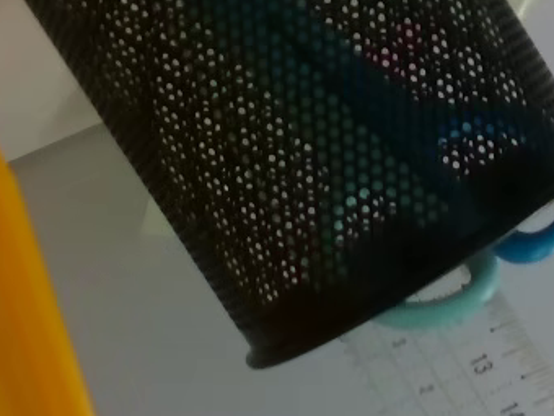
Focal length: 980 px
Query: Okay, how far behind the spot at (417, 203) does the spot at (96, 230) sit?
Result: 25.9 cm
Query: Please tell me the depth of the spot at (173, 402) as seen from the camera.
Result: 41.5 cm
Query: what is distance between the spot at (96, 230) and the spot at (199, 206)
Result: 25.1 cm
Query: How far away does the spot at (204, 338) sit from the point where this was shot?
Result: 43.6 cm
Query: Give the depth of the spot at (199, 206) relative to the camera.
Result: 18.5 cm
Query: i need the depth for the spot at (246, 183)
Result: 17.8 cm
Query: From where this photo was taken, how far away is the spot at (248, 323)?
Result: 18.8 cm
